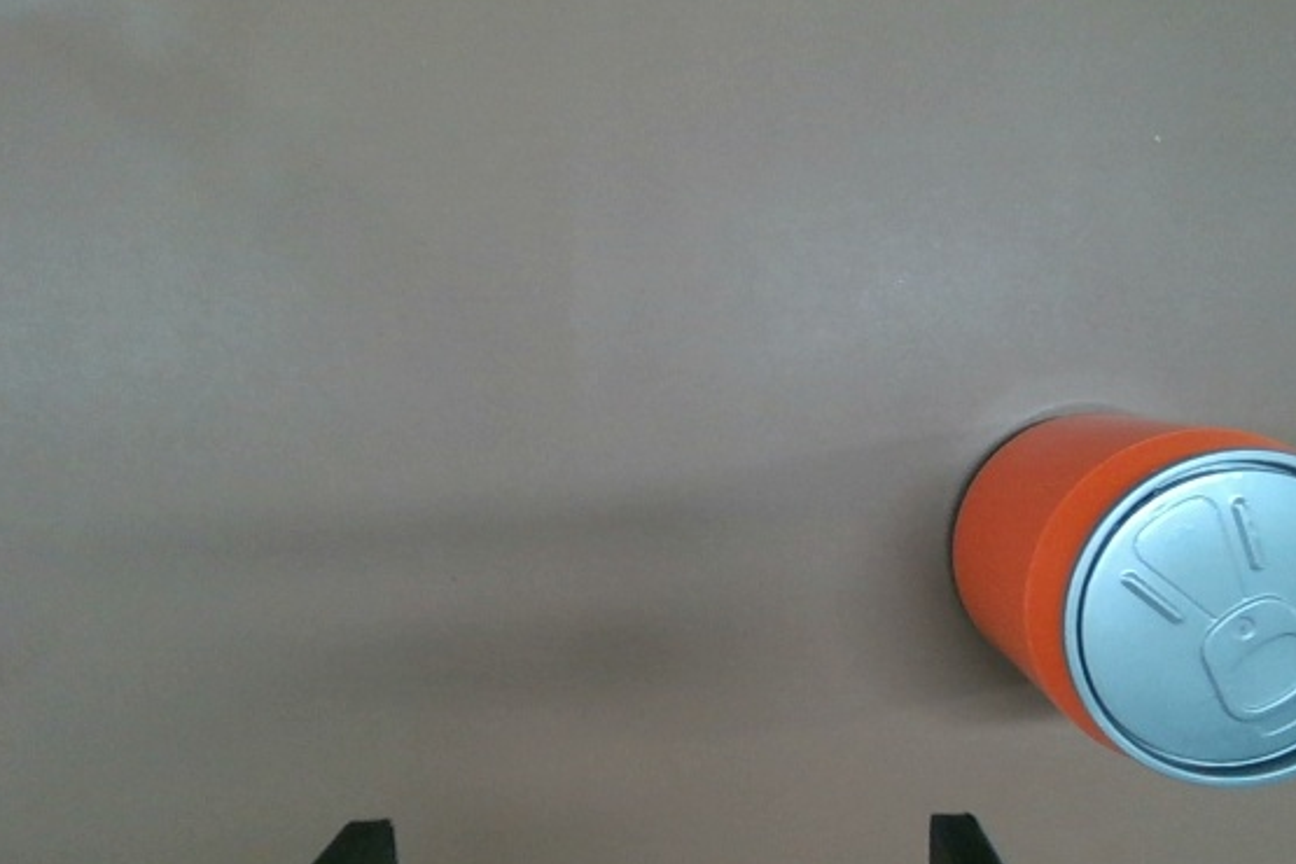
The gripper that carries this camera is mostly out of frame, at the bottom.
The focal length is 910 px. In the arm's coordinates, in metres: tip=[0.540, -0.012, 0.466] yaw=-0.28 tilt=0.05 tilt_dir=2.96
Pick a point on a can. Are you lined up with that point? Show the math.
Can: at (1199, 589)
Where the gripper would land: (738, 503)
Gap right in the picture ≈ 0.225 m
Gap up in the picture ≈ -0.019 m
Picture right, in the arm's axes = (cos(yaw), sin(yaw)) = (cos(-0.28), sin(-0.28)) = (0.961, -0.276)
Picture up, in the arm's axes = (-sin(yaw), cos(yaw)) = (0.276, 0.961)
Move = gap right × picture right + gap up × picture up = 0.225 × (0.961, -0.276) + (-0.019) × (0.276, 0.961) = (0.211, -0.080) m
New position = tip + move = (0.540, -0.012) + (0.211, -0.080) = (0.751, -0.092) m
Distance to move = √(0.211² + (-0.080)²) = 0.226 m
Lined up (within 0.02 m)? 0.226 ≥ 0.02, so no
